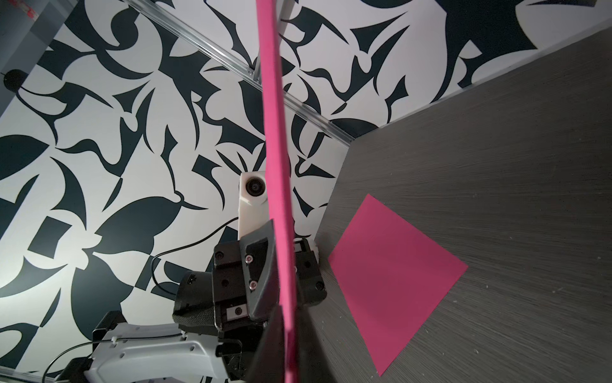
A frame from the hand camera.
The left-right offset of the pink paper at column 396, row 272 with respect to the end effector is 7 in right.
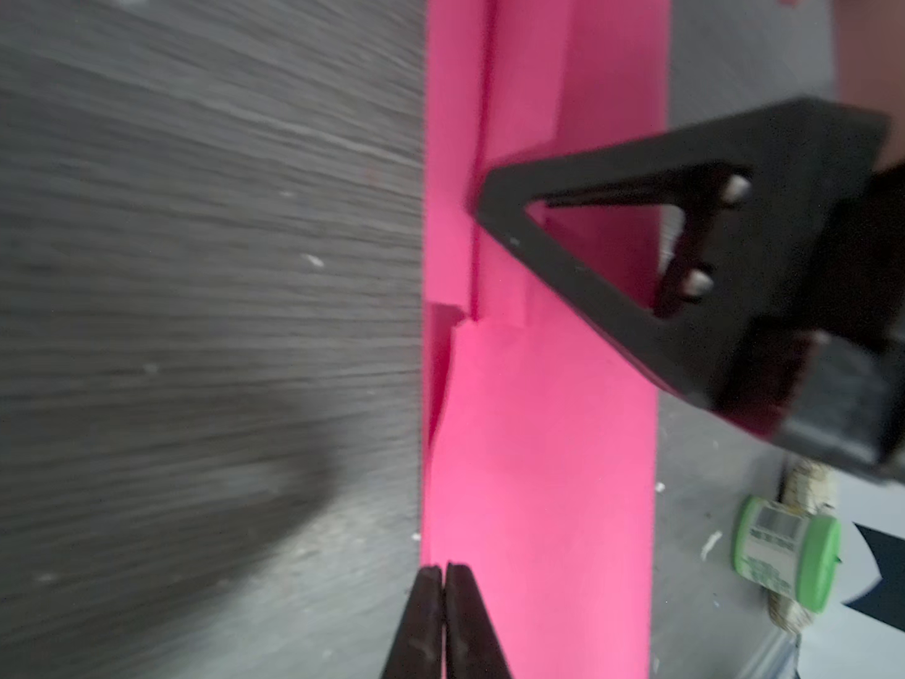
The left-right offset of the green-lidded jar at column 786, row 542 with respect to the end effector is 10 in right.
